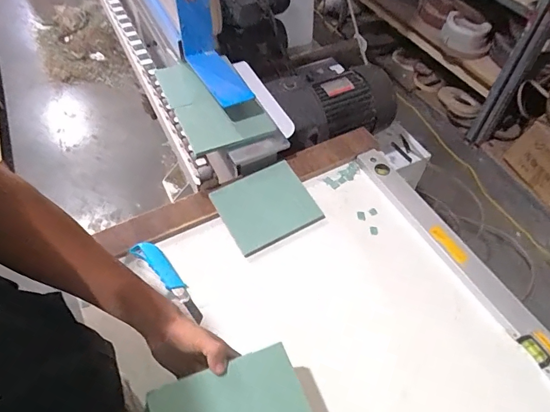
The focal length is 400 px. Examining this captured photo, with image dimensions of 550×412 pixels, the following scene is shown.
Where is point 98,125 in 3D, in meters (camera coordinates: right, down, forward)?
(-0.980, -0.444, 2.204)

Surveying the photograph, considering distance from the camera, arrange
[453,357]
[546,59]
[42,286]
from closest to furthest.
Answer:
1. [42,286]
2. [453,357]
3. [546,59]

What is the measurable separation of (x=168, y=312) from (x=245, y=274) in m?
0.244

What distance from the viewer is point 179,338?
53.5cm

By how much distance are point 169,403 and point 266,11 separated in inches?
37.31

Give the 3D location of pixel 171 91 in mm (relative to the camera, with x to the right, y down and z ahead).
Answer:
(-248, -273, 953)

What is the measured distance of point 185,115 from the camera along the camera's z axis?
91.8 cm

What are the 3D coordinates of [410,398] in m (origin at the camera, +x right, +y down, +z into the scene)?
(0.228, 0.326, 0.682)

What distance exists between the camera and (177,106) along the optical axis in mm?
930

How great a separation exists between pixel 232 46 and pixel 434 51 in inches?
62.67

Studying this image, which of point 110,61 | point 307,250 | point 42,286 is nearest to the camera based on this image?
point 42,286

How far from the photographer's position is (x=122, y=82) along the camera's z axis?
2332 mm

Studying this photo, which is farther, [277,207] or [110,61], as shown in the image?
[110,61]

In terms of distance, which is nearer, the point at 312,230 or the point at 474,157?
the point at 312,230

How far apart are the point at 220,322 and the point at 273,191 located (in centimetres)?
28.8

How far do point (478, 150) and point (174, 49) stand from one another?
173.4 cm

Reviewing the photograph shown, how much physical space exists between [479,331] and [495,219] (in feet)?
4.242

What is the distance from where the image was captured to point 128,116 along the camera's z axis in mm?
2205

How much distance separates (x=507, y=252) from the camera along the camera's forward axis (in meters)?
1.777

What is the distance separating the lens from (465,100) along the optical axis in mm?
2162

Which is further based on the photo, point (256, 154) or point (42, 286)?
point (256, 154)

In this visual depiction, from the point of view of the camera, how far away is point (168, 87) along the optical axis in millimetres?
960

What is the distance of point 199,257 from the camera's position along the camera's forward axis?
30.71 inches
